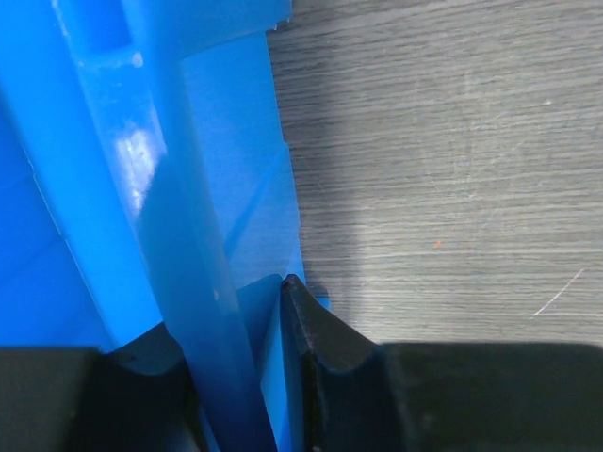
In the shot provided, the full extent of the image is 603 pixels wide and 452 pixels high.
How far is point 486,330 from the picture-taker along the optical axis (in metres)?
0.194

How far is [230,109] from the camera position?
0.328 ft

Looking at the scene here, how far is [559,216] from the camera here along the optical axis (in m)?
0.162

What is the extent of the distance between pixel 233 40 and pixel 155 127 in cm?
5.0

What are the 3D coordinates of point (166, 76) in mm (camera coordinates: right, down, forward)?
(-21, -23, 62)

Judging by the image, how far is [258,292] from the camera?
0.111 meters

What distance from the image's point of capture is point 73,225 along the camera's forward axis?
0.717 feet

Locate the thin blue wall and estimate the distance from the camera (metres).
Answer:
(178,235), 0.070 metres

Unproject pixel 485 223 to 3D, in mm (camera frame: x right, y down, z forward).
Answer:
(72, -1, 168)

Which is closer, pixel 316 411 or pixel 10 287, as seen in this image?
pixel 316 411

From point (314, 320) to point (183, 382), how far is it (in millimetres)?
39

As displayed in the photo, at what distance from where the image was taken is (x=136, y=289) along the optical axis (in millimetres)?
231

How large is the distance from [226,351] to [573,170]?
14.0cm

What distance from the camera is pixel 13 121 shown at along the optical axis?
0.636 ft

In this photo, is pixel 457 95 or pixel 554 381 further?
pixel 457 95

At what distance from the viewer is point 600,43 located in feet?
0.439

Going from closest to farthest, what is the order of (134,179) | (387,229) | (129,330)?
(134,179), (387,229), (129,330)
